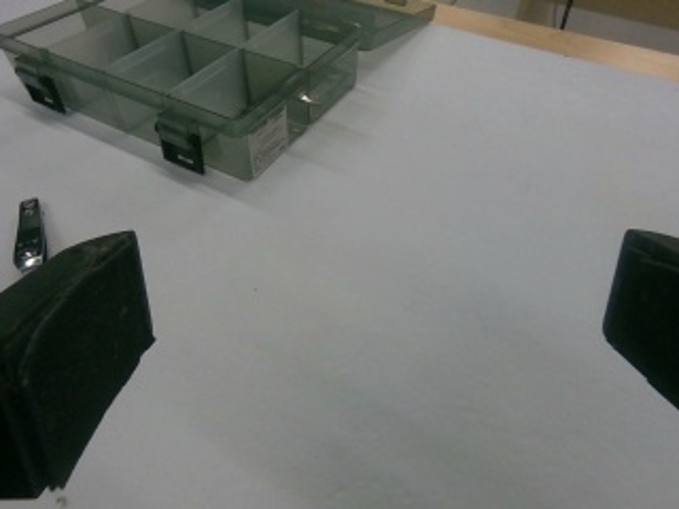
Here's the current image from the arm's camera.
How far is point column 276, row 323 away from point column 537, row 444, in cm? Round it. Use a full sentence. As the crow flies, point column 276, row 323 to point column 537, row 444 is 11 centimetres.
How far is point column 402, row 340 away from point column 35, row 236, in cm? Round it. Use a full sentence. As the crow flies, point column 402, row 340 to point column 35, row 236 is 18 centimetres.
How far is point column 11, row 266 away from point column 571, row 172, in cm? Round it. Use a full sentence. As the crow flies, point column 11, row 266 to point column 571, row 172 is 30 centimetres.
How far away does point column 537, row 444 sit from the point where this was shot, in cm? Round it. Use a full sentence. Point column 537, row 444 appears at a camera distance of 16 centimetres.
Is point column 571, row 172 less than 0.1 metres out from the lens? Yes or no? No.
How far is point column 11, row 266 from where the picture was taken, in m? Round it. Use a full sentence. The distance from the camera to point column 11, row 266 is 0.22 metres.
